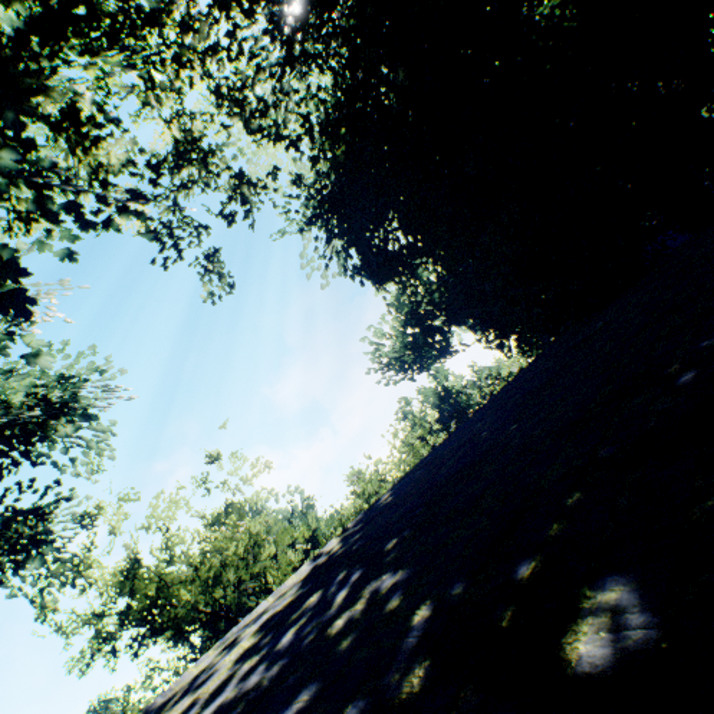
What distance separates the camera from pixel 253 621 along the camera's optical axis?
511cm

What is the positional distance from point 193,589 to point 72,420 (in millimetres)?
11372

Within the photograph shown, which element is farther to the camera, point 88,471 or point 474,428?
point 88,471

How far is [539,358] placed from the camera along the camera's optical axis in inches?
484

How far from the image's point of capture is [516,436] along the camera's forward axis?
5.29 meters

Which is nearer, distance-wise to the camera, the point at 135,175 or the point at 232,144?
the point at 135,175

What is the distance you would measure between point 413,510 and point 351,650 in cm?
254

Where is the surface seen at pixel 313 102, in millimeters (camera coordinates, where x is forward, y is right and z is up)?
(16989, -1562, 9142)

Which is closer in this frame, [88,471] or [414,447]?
[88,471]

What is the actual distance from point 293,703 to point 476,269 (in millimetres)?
15263

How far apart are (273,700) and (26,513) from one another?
2228 centimetres

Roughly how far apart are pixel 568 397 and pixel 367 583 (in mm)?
3248

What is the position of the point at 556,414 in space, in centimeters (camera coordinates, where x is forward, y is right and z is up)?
(500, 213, -62)

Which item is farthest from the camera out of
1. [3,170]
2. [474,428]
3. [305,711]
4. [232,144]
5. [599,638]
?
[232,144]

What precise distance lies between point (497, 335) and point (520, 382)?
45.0 feet

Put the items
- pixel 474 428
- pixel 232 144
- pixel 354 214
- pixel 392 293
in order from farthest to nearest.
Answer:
pixel 392 293, pixel 232 144, pixel 354 214, pixel 474 428

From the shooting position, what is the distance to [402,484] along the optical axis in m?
7.36

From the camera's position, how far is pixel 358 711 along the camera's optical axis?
2.01m

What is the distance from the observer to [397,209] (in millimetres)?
13917

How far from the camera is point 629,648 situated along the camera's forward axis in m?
1.42

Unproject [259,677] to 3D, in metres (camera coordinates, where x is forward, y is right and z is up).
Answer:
(3.25, -0.72, -2.37)

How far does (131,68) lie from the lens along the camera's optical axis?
7193mm

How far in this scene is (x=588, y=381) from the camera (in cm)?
555
